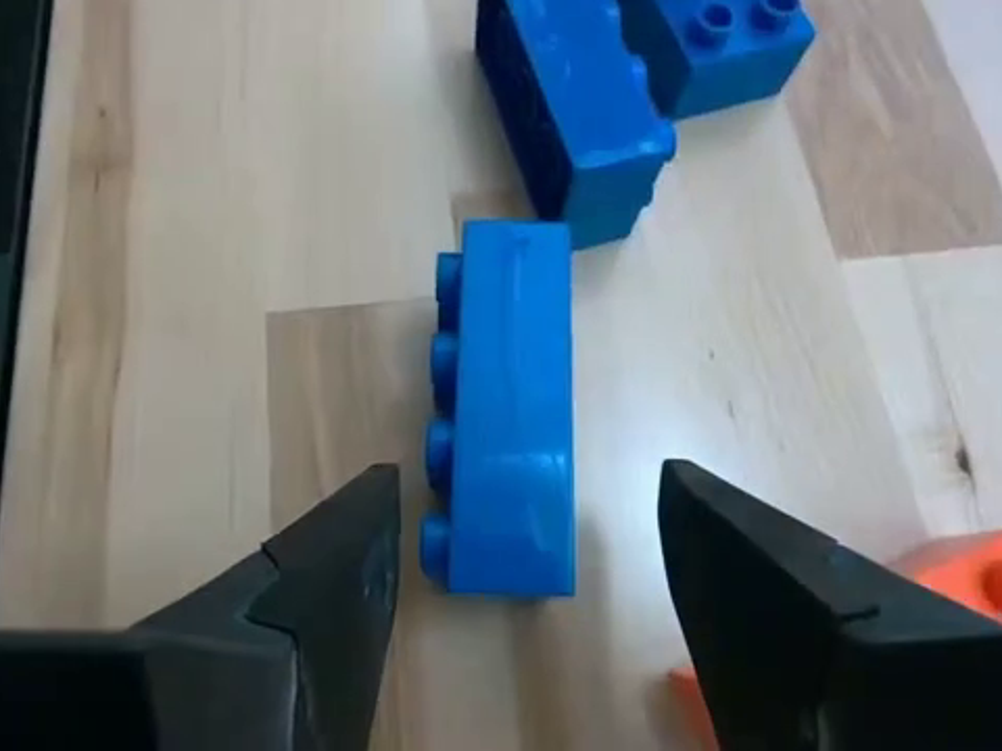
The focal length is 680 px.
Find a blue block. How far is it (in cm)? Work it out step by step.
Pixel: (499, 543)
Edge pixels: (497, 222), (497, 593)
Span in pixels = 593 − 222 = 371 px
True span ≈ 6.2 cm
Depth = focal length × true span ÷ span in pixels = 680 × 6.2 ÷ 371 = 11.4 cm
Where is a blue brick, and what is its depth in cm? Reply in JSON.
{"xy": [723, 49], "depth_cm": 15.0}
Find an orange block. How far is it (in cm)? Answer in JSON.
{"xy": [986, 570], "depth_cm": 11.2}
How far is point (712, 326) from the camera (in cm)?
14.7
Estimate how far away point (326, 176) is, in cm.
15.9
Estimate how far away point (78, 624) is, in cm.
12.8
